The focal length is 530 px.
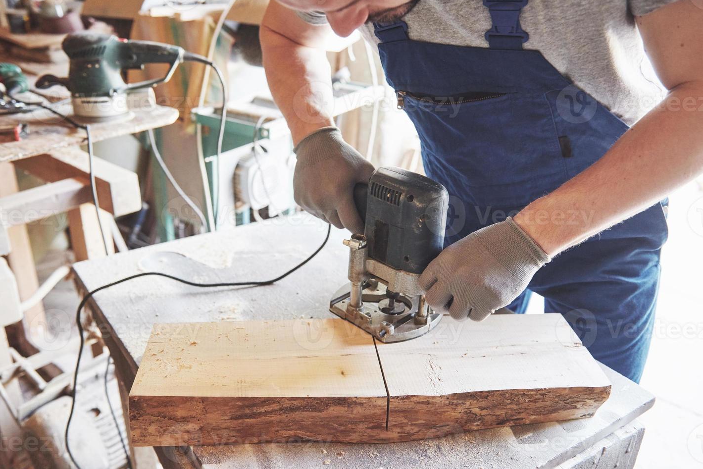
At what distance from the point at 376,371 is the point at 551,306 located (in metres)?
0.56

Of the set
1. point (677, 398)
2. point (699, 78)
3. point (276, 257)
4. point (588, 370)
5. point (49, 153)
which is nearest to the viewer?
point (699, 78)

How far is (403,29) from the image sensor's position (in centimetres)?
101

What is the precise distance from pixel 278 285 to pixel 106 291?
371 mm

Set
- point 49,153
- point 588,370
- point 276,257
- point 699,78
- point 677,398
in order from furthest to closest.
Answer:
point 677,398 → point 49,153 → point 276,257 → point 588,370 → point 699,78

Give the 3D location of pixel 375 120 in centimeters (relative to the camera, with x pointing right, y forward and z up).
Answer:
(12, 277, 60)

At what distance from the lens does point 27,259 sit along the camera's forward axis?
214 cm

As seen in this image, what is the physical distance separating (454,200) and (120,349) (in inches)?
30.3

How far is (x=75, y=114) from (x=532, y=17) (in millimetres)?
1545

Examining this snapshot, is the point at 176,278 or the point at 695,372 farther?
the point at 695,372

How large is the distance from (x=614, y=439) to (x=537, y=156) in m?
0.52

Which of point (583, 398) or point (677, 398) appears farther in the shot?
point (677, 398)

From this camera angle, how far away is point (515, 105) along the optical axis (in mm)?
983

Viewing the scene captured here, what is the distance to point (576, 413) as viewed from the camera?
891 millimetres

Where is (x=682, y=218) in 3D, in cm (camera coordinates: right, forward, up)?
(187, 301, 9)

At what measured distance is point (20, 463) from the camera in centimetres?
161

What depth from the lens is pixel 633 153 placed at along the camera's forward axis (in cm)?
80

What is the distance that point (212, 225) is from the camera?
2.38 meters

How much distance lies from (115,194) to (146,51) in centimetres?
60

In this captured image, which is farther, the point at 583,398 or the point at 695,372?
the point at 695,372

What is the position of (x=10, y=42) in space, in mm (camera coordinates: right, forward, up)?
(-2048, 3163, 1154)

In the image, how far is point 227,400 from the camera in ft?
2.63

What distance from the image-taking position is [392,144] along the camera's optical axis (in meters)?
2.97
